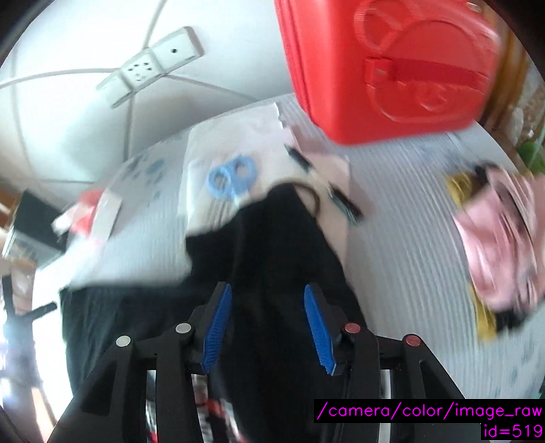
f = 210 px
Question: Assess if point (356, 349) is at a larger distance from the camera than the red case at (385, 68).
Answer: no

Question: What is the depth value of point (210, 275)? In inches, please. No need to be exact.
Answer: 8in

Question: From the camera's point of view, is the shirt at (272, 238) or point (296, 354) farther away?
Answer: the shirt at (272, 238)

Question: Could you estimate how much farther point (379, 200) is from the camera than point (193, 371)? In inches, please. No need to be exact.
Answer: 5in

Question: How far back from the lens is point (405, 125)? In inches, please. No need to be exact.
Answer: 8in

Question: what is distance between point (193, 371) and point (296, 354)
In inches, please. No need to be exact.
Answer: 4in

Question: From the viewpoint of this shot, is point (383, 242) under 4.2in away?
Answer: no

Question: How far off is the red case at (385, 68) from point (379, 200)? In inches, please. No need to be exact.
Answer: 5in

